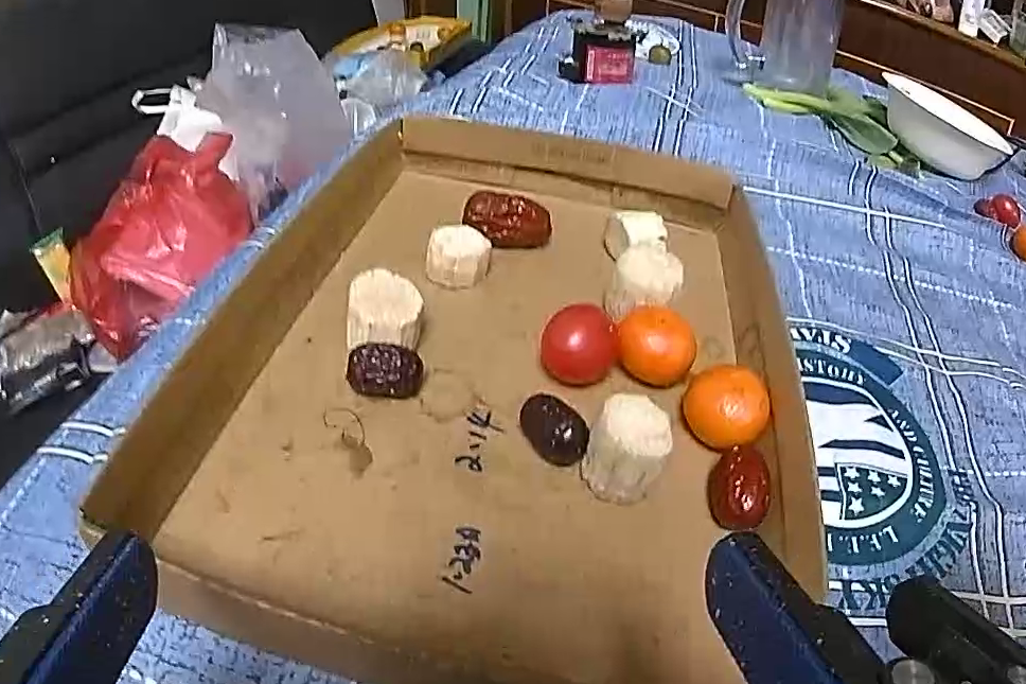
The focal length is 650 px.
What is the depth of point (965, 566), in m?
0.18
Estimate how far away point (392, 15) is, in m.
1.65
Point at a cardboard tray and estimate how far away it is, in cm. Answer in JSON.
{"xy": [246, 310], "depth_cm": 23.7}
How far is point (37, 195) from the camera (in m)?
0.84
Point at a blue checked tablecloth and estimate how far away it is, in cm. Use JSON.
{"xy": [967, 479], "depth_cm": 21.3}
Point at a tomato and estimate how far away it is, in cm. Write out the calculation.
Location: (577, 344)
Edges: (577, 303), (577, 386)
Size in the image = 386 - 303 = 83 px
Physical size ≈ 3.1 cm
Depth = focal length · physical size / size in the image = 650 · 3.1 / 83 = 24.3 cm
